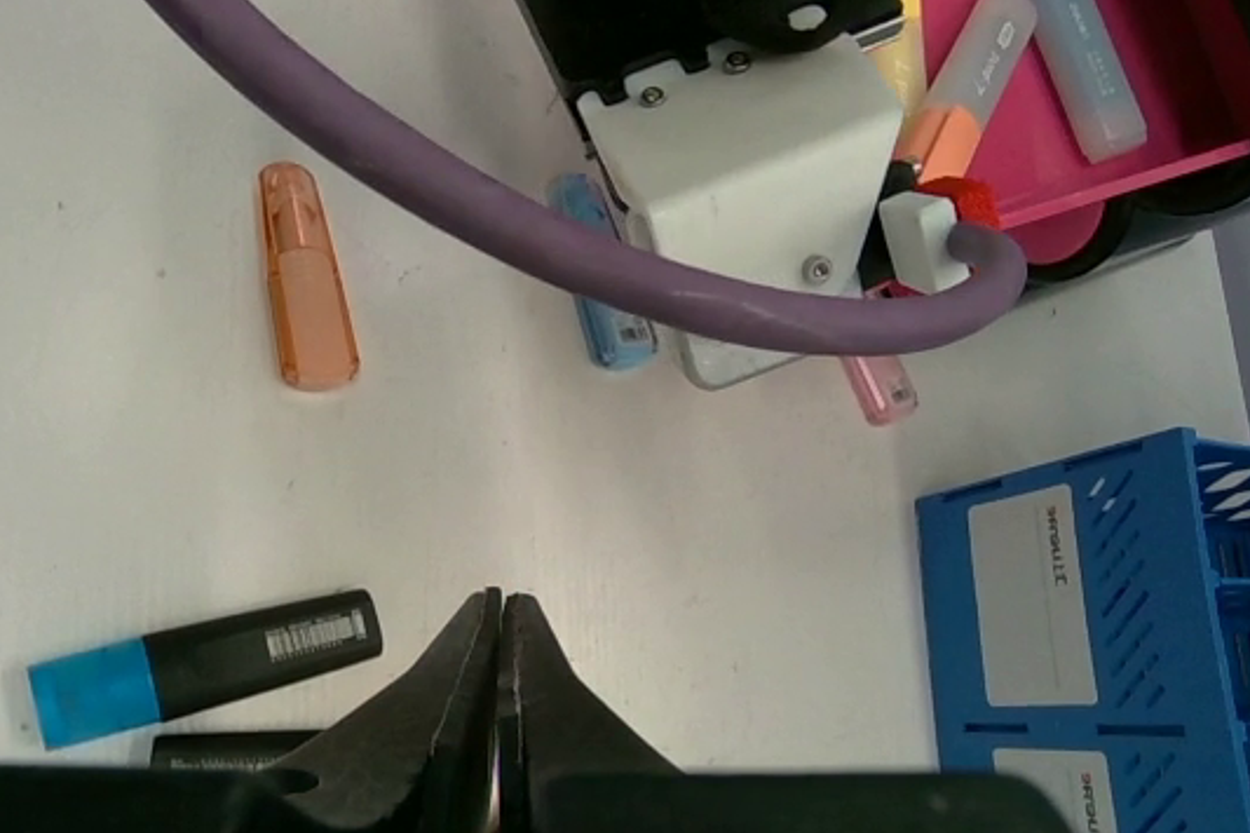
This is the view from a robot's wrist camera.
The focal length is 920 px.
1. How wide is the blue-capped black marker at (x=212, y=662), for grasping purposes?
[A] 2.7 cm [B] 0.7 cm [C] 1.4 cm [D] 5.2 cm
A
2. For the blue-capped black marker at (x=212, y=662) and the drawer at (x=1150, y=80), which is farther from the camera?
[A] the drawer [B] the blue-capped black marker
A
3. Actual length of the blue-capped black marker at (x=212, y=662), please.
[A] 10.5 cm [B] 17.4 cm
A
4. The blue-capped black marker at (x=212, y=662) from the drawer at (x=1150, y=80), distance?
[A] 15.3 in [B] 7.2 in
A
